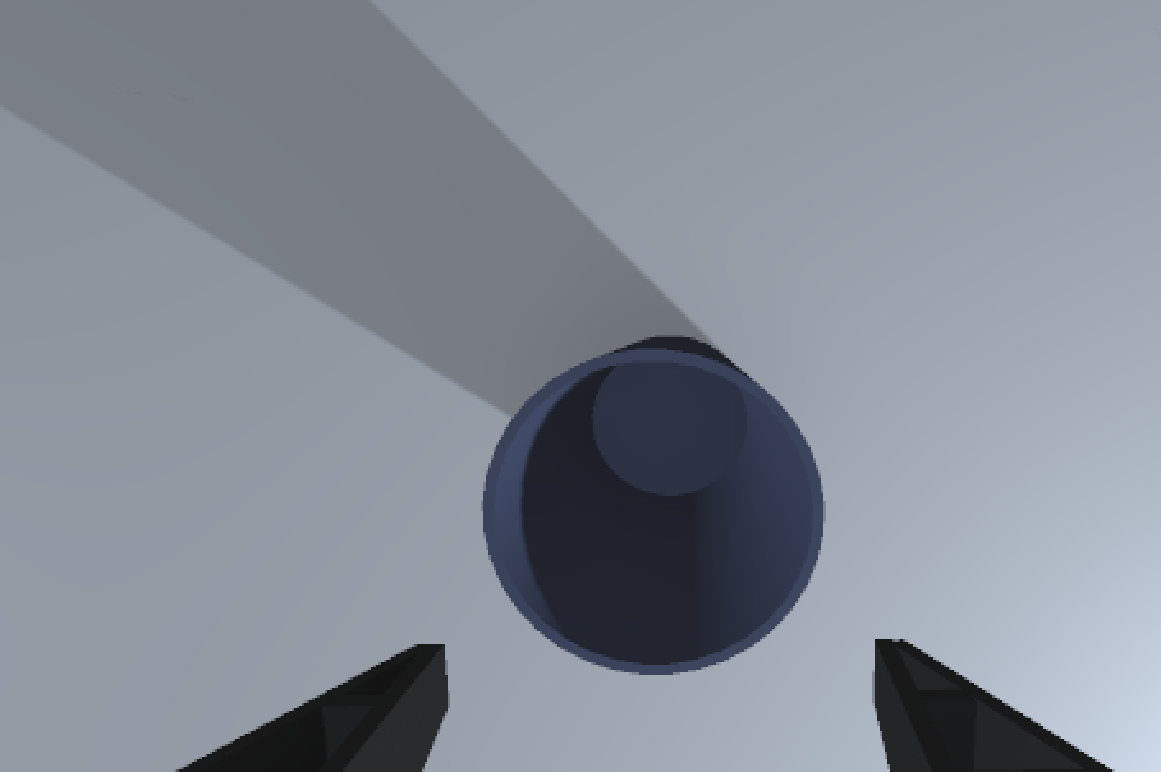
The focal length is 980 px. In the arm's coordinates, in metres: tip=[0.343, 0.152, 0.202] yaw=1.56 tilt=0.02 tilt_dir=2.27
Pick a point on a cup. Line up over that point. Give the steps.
Cup: pixel (653, 509)
Going straight down, the gripper lands at: (690, 377)
Gap right in the picture ≈ -0.014 m
Gap up in the picture ≈ -0.044 m
Picture right, in the arm's axes = (cos(yaw), sin(yaw)) = (cos(1.56), sin(1.56)) = (0.011, 1.000)
Picture up, in the arm's axes = (-sin(yaw), cos(yaw)) = (-1.000, 0.011)
Move = gap right * picture right + gap up * picture up = -0.014 * (0.011, 1.000) + (-0.044) * (-1.000, 0.011) = (0.044, -0.014) m
New position = tip + move = (0.343, 0.152) + (0.044, -0.014) = (0.387, 0.138) m
Length of the move = sqrt(0.044^2 + (-0.014)^2) = 0.046 m
Lined up before moving (within 0.02 m)? 0.046 >= 0.02, so no
